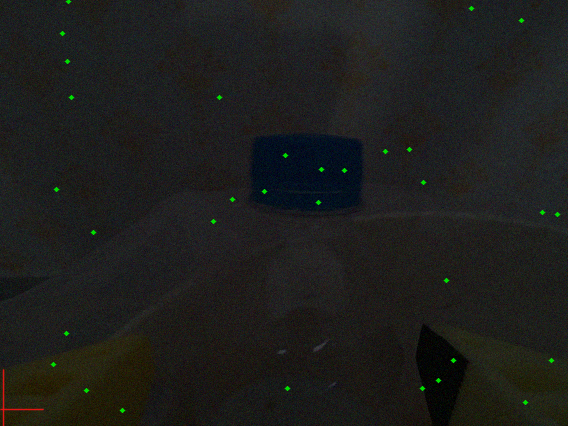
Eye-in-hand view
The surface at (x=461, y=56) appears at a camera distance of 30 centimeters.
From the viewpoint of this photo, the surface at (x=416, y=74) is 31 centimeters away.
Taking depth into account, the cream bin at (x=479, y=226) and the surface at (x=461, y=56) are 24 centimeters apart.
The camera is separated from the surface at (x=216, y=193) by 37 centimeters.
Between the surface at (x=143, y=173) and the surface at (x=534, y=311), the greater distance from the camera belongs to the surface at (x=143, y=173).
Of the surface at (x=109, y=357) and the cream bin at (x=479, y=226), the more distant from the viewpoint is the cream bin at (x=479, y=226).
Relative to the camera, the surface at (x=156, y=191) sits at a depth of 39 centimeters.
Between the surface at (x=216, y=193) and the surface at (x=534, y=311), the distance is 29 centimeters.
